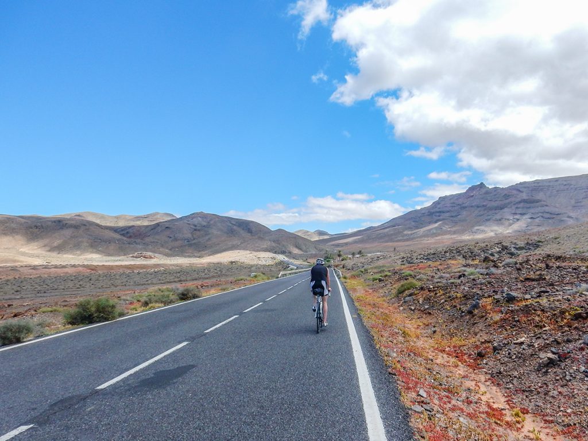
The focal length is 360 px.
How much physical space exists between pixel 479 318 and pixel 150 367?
9.05 metres

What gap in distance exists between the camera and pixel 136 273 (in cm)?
6631

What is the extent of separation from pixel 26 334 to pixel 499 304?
13866mm

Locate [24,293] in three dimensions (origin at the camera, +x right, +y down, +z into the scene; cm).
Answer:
(-2811, 757, 3709)

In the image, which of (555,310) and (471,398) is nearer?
(471,398)

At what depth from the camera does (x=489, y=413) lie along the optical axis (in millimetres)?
5258

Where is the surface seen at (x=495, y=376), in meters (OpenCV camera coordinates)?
(3.95, 3.07, 6.98)

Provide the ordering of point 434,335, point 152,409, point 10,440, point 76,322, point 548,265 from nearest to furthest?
point 10,440
point 152,409
point 434,335
point 76,322
point 548,265

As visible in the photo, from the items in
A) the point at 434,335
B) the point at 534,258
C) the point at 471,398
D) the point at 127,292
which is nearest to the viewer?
the point at 471,398

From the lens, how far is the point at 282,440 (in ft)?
12.4

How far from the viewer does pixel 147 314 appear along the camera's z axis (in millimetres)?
14117

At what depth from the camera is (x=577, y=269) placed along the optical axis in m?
14.5

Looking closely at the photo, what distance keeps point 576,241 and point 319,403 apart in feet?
127

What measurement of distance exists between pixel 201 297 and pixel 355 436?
1843 cm

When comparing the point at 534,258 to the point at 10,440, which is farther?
the point at 534,258

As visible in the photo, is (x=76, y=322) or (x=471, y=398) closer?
(x=471, y=398)

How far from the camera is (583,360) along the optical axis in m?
6.12

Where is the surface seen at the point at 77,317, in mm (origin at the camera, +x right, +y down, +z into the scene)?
(-7974, 3580, 13086)

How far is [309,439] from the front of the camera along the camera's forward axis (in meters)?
3.82

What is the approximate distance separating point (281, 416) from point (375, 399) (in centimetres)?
141

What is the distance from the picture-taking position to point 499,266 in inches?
853

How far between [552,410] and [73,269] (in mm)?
78890

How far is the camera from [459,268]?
23.8 meters
